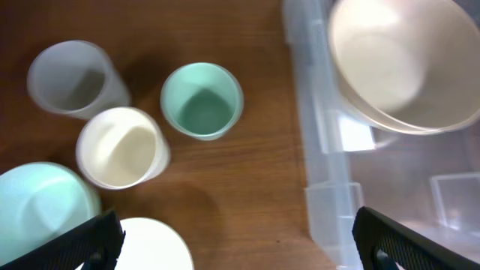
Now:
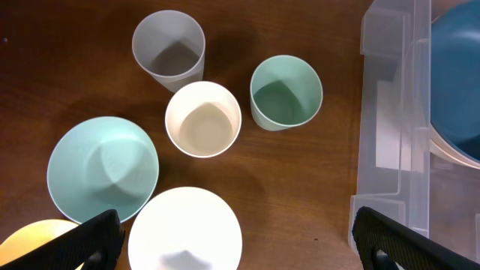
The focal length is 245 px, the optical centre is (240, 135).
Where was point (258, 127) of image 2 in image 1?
[196, 139]
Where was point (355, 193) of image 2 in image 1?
[307, 185]
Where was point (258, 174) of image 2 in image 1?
[205, 187]
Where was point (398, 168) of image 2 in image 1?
[324, 155]
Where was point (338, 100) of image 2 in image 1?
[274, 94]
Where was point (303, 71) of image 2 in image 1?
[219, 75]
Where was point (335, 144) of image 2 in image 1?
[279, 139]
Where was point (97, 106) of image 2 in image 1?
[23, 154]
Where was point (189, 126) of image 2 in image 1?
[122, 154]
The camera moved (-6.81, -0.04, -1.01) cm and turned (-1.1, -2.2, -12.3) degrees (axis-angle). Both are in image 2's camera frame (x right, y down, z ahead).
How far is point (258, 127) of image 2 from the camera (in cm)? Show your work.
Same point in image 1: (196, 139)
Lens distortion: small
Corrected for the turn = (196, 139) rotated by (1.1, 2.2, 12.3) degrees = (206, 126)
Disparity in x = 206 - 258 = -52 px
Pixels from centre = 206 - 240 = -34 px
Depth = (focal length * move right - pixels from centre * move ahead) / disparity = (245 * (-6.81) - (-34) * (-1.01)) / (-52) = (-1668.45 - 34.34) / (-52) = -1702.79 / (-52) = 32.7 cm
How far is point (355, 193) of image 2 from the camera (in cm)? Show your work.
Same point in image 1: (307, 185)
Lens distortion: small
Corrected for the turn = (307, 185) rotated by (1.1, 2.2, 12.3) degrees = (305, 195)
Disparity in x = 305 - 355 = -50 px
Pixels from centre = 305 - 240 = 65 px
Depth = (focal length * move right - pixels from centre * move ahead) / disparity = (245 * (-6.81) - 65 * (-1.01)) / (-50) = (-1668.45 - (-65.65)) / (-50) = -1602.8 / (-50) = 32.1 cm
